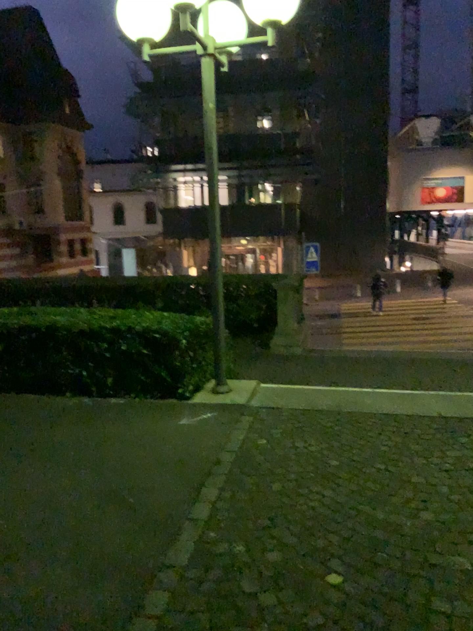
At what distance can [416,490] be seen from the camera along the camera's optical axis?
3.26m

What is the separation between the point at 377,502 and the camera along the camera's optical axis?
10.2 feet

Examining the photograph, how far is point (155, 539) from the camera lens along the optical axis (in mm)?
2777

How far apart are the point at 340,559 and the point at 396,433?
69.9 inches

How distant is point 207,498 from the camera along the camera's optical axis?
3.22 meters

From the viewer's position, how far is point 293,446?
157 inches

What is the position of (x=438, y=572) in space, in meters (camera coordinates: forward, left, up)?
(2.47, -0.95, -1.24)

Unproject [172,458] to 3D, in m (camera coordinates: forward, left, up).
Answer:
(3.80, 0.46, -1.08)

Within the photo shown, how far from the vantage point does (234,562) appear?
2.58 metres

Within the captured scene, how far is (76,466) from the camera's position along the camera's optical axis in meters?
3.76

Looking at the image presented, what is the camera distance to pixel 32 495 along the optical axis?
3.33 metres

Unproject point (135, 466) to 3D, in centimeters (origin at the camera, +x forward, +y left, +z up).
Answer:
(370, 71, -111)

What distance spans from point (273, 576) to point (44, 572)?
3.63ft

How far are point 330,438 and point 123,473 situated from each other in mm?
1600

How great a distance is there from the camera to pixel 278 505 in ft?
10.2
